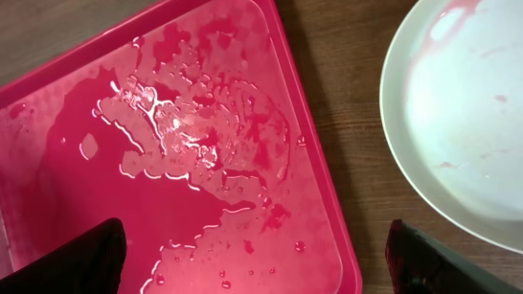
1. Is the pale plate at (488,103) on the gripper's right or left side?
right
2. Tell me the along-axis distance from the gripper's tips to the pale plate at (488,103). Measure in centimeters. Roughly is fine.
12
